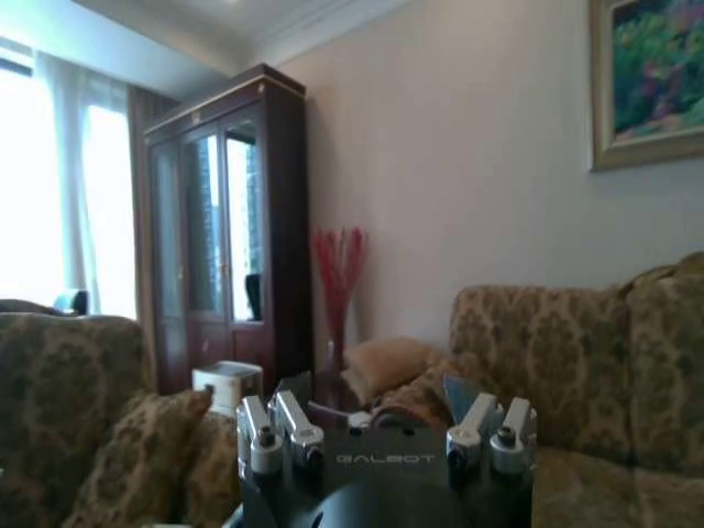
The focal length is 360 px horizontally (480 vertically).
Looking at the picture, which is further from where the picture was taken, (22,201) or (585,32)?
(22,201)

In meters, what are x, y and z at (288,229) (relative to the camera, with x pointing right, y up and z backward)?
(-0.452, 0.208, -2.485)

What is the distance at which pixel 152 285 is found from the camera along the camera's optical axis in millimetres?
3248

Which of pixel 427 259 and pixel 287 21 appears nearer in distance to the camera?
pixel 427 259

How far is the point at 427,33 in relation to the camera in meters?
2.16

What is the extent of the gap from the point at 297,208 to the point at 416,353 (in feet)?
3.94

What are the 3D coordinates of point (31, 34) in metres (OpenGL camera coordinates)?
(-2.151, 1.173, -2.384)

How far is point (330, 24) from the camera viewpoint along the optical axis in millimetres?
2580

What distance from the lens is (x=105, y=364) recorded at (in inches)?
50.96

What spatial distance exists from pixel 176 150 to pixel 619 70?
3.02 m

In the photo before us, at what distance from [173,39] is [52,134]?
1227 mm

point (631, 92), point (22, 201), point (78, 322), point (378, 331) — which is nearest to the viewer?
point (78, 322)

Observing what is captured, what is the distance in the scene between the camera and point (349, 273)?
2.37m

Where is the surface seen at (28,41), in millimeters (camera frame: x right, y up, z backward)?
(-2236, 1173, -2453)

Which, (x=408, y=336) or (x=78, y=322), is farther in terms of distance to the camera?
(x=408, y=336)

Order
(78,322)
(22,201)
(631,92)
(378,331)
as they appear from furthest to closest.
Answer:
1. (22,201)
2. (378,331)
3. (631,92)
4. (78,322)

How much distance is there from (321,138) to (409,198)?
0.81 m

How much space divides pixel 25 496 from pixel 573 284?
2217 millimetres

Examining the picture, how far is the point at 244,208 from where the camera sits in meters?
2.52

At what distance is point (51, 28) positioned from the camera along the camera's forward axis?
2319mm

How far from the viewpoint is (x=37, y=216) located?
280.2 centimetres

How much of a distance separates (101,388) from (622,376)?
1.96 m

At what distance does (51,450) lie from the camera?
3.690ft
